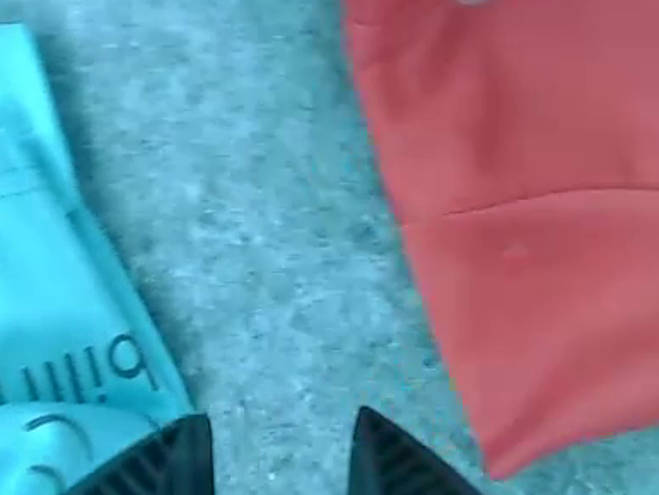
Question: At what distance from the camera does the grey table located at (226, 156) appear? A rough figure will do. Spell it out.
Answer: twenty-three centimetres

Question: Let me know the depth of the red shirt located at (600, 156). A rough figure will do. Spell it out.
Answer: twenty-two centimetres

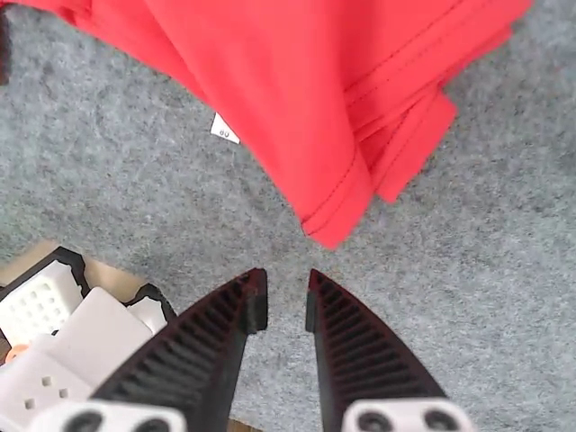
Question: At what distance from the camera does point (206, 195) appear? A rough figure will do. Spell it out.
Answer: twenty-one centimetres

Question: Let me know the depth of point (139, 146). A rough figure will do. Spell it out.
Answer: twenty centimetres

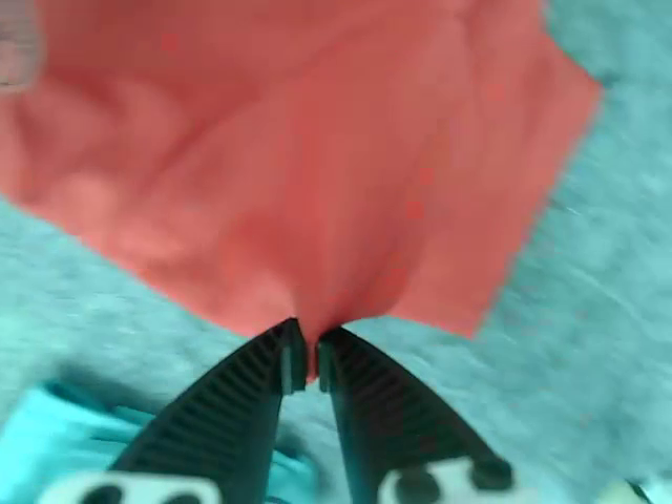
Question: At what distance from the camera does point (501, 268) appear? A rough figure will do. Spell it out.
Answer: nineteen centimetres

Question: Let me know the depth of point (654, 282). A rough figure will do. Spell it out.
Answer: twenty centimetres

